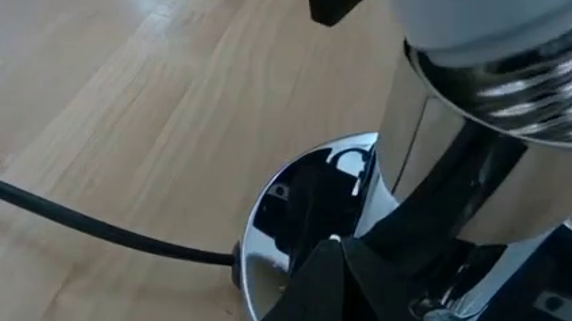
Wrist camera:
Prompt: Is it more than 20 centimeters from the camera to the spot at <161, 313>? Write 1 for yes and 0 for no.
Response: 0

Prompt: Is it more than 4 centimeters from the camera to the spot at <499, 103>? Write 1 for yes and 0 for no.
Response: 1

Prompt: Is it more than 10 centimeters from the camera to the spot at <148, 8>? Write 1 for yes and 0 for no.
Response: 1

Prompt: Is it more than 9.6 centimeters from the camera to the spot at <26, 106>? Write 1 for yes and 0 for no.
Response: 1

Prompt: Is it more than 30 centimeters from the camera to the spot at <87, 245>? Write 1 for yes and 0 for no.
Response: 0

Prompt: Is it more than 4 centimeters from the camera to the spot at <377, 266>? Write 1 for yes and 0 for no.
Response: 1

